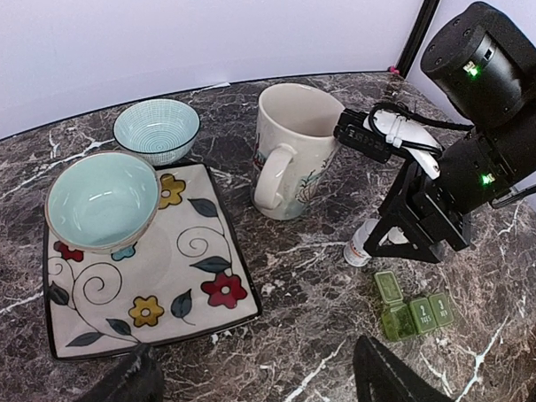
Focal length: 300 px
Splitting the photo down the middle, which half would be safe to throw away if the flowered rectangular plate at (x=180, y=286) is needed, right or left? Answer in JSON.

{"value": "right"}

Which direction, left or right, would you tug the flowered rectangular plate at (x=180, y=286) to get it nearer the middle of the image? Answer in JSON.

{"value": "right"}

